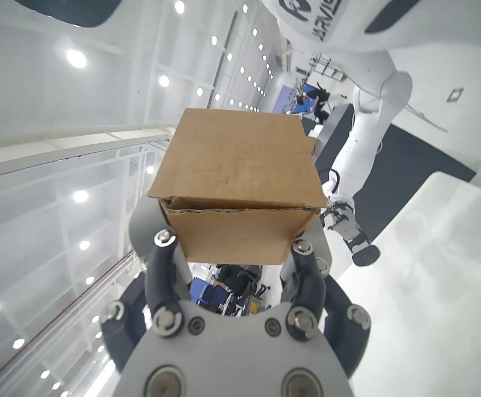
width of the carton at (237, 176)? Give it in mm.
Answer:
Roughly 80 mm.
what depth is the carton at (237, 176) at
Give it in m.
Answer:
Roughly 0.086 m from the viewpoint.
